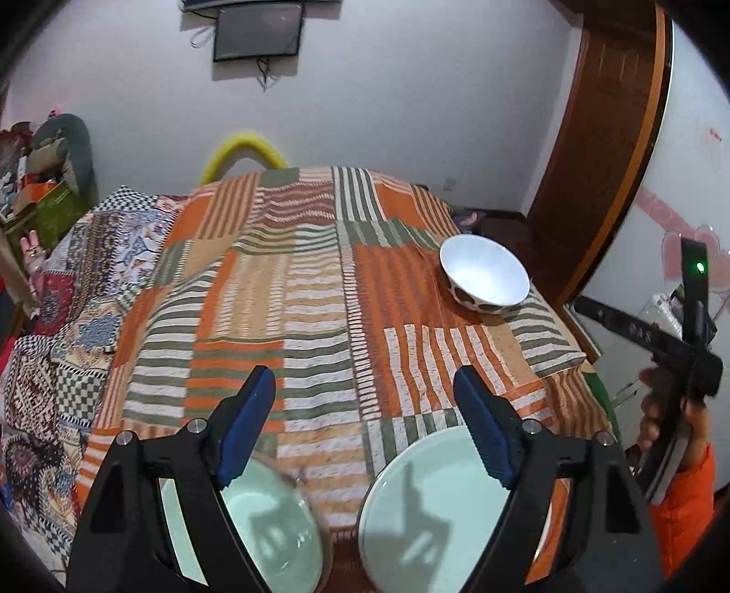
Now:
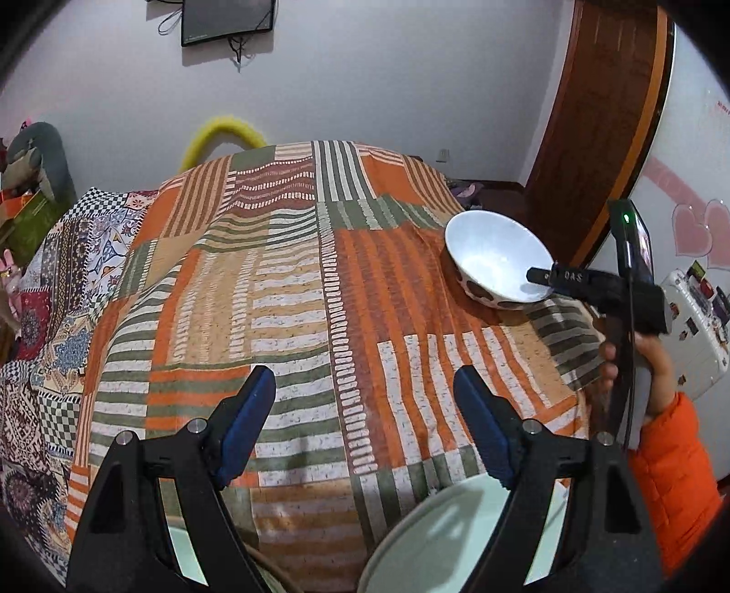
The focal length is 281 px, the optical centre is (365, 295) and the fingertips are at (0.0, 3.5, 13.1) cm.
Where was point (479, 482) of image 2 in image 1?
[458, 432]
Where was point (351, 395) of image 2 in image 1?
[364, 362]
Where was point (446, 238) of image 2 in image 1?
[440, 256]
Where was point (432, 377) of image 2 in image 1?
[424, 357]
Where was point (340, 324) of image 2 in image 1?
[356, 314]
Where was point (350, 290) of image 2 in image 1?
[364, 290]
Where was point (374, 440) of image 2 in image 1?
[379, 395]
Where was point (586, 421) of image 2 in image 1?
[551, 402]
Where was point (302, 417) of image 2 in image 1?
[324, 378]
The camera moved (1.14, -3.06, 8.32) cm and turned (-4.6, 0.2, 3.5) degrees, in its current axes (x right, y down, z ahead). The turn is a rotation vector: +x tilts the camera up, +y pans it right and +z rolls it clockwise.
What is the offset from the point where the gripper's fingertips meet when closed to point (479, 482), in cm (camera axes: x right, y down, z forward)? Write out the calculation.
Match in image 1: (458, 432)
Lens distortion: too large to triangulate
Estimated depth ~ 15.5 cm
Right of the camera ~ 8.1 cm
Down from the camera ~ 13.3 cm
Offset = (right, down, depth) - fingertips = (8.1, 13.3, 15.5) - (0.0, 3.5, 13.1) = (8.1, 9.8, 2.4) cm
If I closed now, would that point be between the fingertips? no
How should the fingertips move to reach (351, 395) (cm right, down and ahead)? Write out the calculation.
Match in image 1: (364, 362)
Lens distortion: small
Corrected for the turn = (364, 362) rotated by (4.6, -0.2, -3.5) degrees = (366, 339)
Disparity in y = 339 - 395 = -56 px
Pixels from centre = 339 - 295 = 44 px
Depth = (focal length * move down - pixels from centre * move ahead) / disparity = (281 * (-3.06) - 44 * 8.32) / (-56) = (-859.86 - 366.08) / (-56) = -1225.94 / (-56) = 21.9 cm
Right of the camera ~ -1.1 cm
Down from the camera ~ 8.2 cm
Offset = (right, down, depth) - fingertips = (-1.1, 8.2, 21.9) - (0.0, 3.5, 13.1) = (-1.1, 4.7, 8.8) cm
If I closed now, would that point be between the fingertips? no
